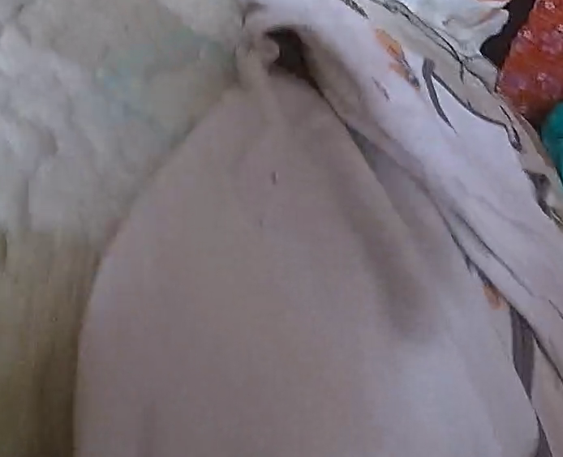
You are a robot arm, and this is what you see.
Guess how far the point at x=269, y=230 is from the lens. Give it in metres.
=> 0.189
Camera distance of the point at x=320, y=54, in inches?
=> 9.9
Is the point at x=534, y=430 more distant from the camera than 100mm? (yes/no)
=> yes
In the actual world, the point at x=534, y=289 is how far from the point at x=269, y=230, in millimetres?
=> 216
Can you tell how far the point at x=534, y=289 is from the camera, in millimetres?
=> 309
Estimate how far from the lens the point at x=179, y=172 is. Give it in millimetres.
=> 176
